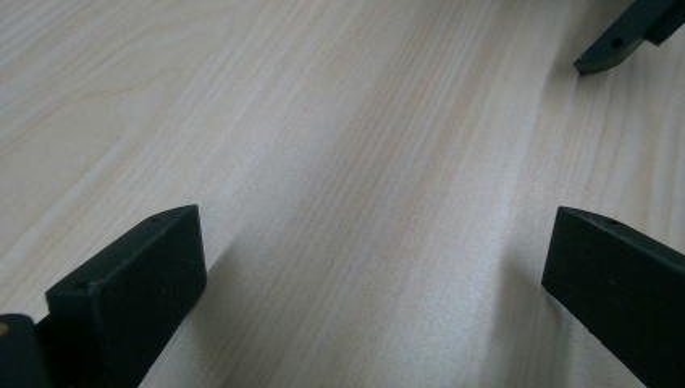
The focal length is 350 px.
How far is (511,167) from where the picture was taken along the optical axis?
11.6cm

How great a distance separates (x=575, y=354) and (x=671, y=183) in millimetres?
69

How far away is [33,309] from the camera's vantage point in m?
0.09

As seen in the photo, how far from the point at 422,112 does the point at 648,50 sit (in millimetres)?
100

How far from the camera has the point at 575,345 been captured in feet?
0.30

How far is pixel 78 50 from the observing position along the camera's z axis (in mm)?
135

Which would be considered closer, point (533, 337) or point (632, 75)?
point (533, 337)

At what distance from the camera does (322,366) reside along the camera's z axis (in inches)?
3.49

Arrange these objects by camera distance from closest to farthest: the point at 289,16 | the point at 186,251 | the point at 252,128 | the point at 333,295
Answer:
the point at 186,251 → the point at 333,295 → the point at 252,128 → the point at 289,16

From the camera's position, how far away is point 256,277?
0.10 m

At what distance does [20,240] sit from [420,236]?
0.385 ft

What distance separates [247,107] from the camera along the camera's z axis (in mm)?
124

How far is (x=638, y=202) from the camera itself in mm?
110

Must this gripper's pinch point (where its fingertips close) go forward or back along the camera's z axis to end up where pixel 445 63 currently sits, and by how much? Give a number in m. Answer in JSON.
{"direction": "forward", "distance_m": 0.022}

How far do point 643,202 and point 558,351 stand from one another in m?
0.06

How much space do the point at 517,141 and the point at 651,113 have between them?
0.175 feet

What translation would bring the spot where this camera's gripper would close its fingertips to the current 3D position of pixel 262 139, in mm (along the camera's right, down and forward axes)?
(-37, -26, 5)

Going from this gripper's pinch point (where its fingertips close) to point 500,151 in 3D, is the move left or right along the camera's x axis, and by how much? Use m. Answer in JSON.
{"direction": "right", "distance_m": 0.044}

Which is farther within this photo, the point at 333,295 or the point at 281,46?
the point at 281,46

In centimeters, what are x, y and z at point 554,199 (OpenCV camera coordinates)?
(6.7, 0.2, 11.0)

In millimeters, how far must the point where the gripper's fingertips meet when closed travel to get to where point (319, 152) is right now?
28

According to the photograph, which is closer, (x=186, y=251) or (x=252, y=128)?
(x=186, y=251)

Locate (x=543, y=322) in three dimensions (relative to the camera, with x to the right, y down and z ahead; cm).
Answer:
(5.4, 3.5, 9.4)

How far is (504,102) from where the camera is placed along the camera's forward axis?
5.02 inches

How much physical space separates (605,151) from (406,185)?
2.78 inches

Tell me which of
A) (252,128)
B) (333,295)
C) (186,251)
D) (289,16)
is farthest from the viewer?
(289,16)

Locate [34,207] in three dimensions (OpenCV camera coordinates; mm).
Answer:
(-94, 4, 106)
